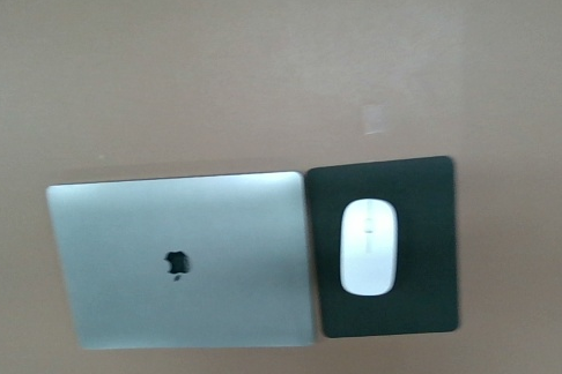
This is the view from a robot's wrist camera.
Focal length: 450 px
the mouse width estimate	6.3 cm
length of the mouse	11.5 cm
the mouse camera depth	50.6 cm
